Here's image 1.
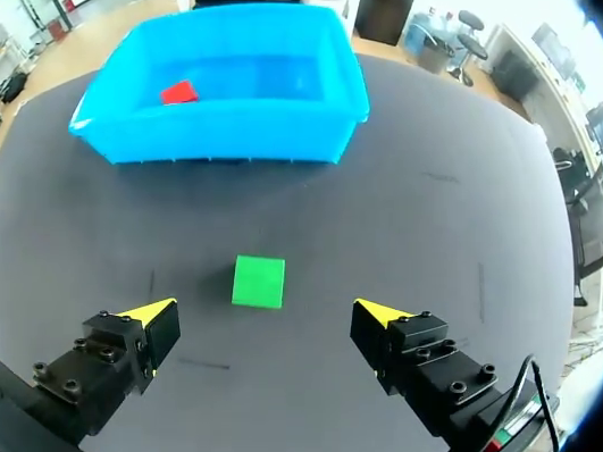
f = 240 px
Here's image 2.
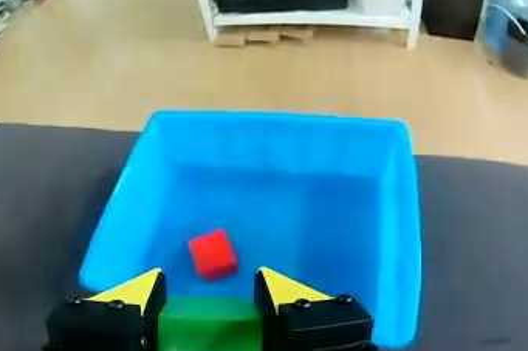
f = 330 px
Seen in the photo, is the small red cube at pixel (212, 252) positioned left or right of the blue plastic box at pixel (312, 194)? left
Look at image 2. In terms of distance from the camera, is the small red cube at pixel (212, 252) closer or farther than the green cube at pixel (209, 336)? farther
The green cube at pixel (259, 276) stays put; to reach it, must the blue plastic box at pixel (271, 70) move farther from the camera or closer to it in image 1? closer
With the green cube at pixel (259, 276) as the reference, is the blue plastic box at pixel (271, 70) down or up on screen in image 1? up
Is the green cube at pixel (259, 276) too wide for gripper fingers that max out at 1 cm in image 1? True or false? true
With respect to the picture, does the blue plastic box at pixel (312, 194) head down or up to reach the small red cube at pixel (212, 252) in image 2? down
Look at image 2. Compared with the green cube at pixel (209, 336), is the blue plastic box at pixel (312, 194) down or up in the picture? up
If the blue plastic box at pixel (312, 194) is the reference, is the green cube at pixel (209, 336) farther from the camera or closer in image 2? closer
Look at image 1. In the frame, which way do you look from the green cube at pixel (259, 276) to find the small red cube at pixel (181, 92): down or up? up
